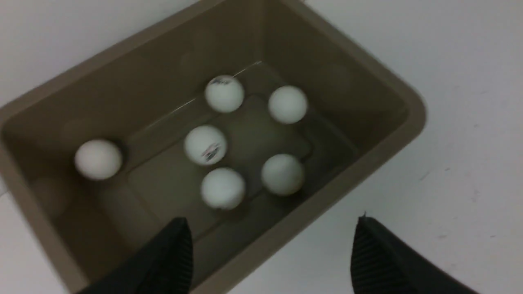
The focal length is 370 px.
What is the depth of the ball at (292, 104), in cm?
36.1
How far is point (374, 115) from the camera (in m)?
0.32
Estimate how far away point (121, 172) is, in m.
0.36
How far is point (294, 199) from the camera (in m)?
0.35
